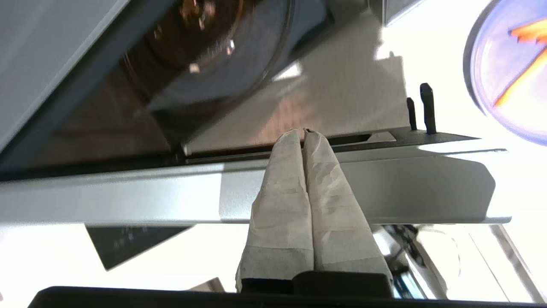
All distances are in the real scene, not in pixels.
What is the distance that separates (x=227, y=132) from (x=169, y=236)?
24.4 cm

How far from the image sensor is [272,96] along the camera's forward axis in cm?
41.8

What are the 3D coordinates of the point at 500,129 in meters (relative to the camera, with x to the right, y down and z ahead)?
(0.267, -0.030, 0.322)

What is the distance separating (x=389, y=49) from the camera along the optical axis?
0.351 m

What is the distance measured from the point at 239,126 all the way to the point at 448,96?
0.959 feet

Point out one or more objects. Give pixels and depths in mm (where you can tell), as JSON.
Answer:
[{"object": "plate", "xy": [508, 72], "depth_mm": 309}, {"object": "glass turntable", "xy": [213, 55]}]

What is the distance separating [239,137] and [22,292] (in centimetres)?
81.6

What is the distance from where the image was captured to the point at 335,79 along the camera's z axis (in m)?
0.381

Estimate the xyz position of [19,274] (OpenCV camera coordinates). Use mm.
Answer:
(-695, 328, 750)

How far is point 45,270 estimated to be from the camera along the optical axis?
2.321ft

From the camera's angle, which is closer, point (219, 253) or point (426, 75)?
point (426, 75)

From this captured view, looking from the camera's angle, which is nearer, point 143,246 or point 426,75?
point 426,75

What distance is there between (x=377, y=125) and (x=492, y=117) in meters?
0.128

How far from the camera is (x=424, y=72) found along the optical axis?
1.116ft

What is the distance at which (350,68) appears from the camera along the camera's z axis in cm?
37.2

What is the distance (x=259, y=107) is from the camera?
42.9cm

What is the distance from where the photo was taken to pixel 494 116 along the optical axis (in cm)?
32.1

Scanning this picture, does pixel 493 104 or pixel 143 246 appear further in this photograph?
pixel 143 246
